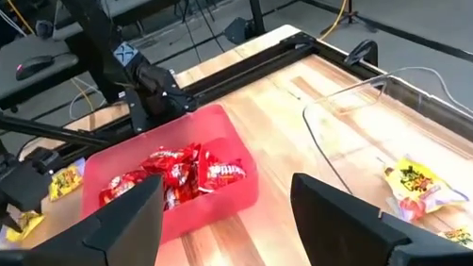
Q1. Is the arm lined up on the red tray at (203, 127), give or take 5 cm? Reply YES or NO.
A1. NO.

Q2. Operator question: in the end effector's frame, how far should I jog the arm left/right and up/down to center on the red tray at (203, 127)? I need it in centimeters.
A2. Left 1.0 cm, then down 12.6 cm.

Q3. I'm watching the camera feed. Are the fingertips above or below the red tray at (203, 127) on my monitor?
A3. Below.

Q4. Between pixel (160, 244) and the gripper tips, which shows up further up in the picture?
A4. The gripper tips.

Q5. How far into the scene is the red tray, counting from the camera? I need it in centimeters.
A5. 54.5 cm.

